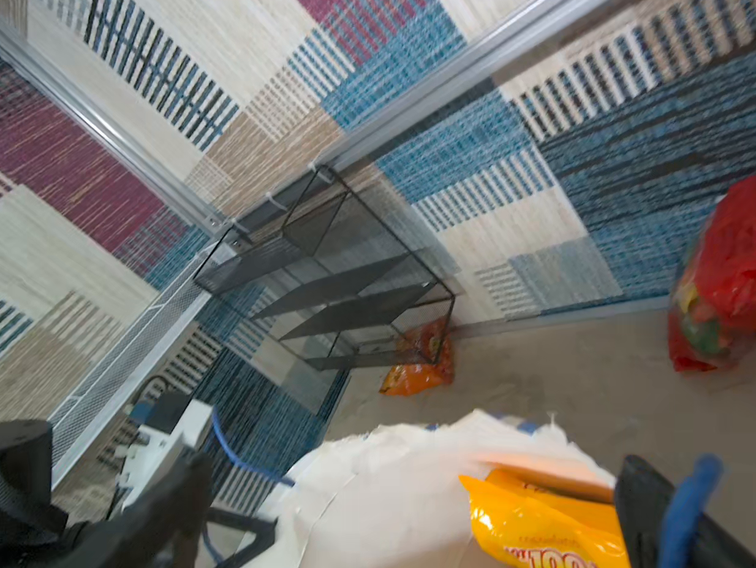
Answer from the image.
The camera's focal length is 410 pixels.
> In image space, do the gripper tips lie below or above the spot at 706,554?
Above
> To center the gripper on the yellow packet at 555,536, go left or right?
Right
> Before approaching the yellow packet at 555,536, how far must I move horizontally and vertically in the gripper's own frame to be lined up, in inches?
3.5 in to the right and 6.6 in down
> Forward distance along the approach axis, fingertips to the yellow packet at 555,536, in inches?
Roughly 3.4 in
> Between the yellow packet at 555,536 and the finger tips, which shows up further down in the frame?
The yellow packet at 555,536
